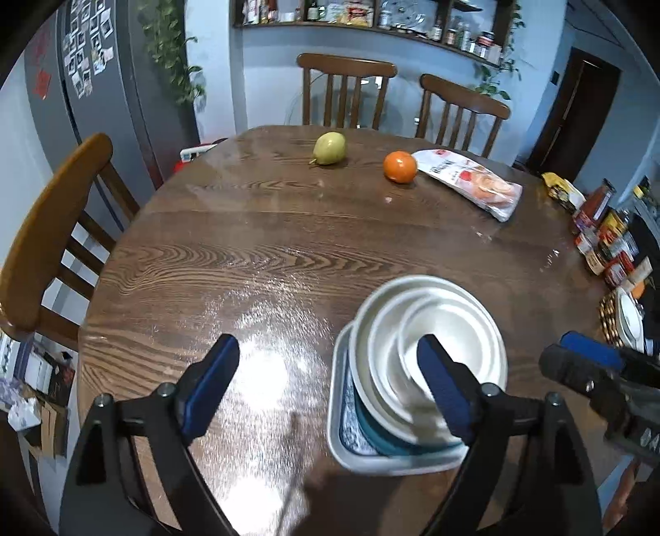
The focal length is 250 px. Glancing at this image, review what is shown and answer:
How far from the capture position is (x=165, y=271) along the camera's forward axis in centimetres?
27.4

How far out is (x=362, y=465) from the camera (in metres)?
0.165

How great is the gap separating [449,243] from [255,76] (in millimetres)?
1340

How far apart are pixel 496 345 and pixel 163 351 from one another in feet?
1.051

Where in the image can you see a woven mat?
[627,322]

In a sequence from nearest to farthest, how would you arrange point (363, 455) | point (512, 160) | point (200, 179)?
point (363, 455)
point (200, 179)
point (512, 160)

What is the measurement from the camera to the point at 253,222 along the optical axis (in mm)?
335

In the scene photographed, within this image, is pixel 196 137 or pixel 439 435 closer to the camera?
pixel 439 435

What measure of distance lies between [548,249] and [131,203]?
0.902 meters

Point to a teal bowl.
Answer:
(384, 437)

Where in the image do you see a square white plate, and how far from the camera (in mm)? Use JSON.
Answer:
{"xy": [342, 445], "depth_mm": 176}

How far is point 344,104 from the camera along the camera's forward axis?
3.263ft

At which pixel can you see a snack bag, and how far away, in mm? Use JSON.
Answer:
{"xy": [474, 182], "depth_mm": 384}

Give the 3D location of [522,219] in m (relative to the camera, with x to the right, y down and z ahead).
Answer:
(0.404, -0.107, 0.416)

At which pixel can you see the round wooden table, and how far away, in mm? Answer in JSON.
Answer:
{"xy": [268, 256], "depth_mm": 302}

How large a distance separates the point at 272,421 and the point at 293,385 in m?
0.040

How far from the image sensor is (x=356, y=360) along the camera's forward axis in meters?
0.163

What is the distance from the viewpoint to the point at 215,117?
41.51 inches

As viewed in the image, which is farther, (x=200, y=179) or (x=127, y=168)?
(x=127, y=168)

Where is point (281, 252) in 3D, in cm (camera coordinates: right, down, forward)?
(-6.2, -2.2, 30.7)

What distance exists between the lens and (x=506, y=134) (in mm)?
1149

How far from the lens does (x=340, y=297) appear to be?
0.906ft

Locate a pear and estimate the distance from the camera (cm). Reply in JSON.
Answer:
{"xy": [329, 148], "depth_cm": 39.7}
